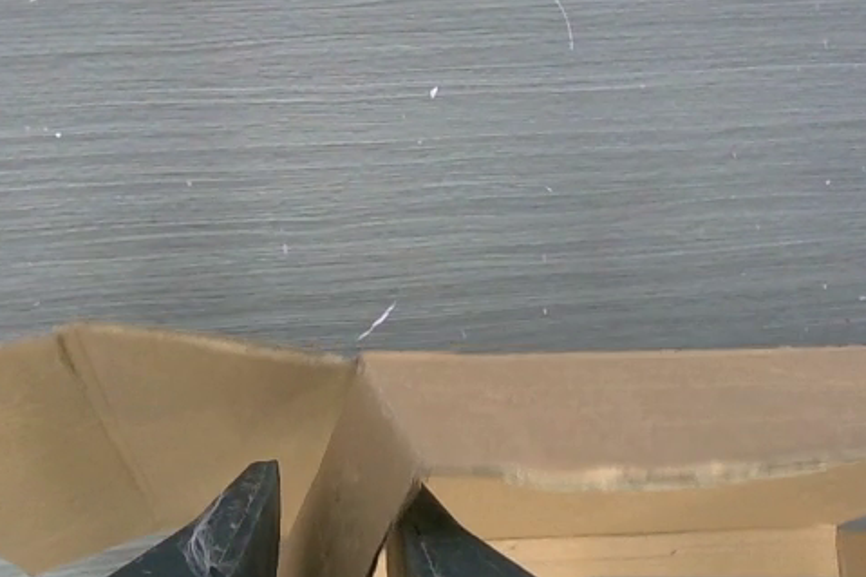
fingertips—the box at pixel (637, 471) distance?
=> 0.061 m
